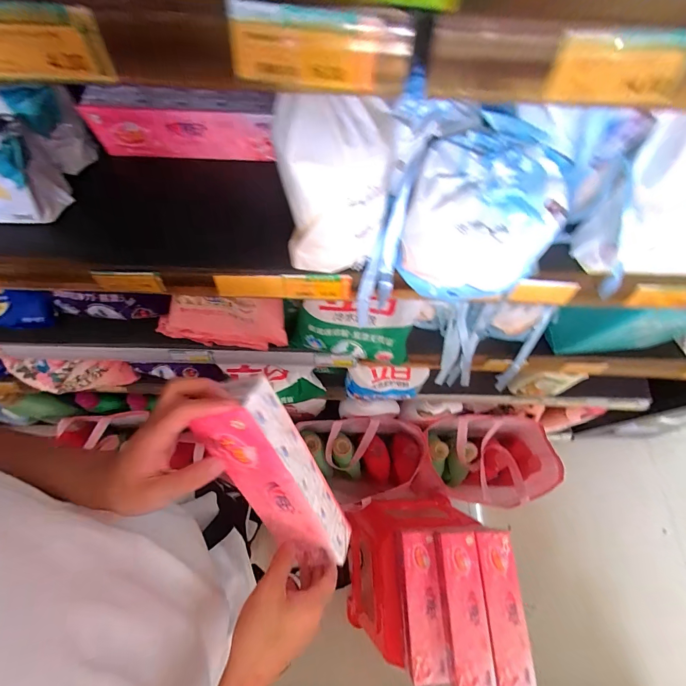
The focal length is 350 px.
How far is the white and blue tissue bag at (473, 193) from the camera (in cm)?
40.0
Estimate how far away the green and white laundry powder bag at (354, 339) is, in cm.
66.7
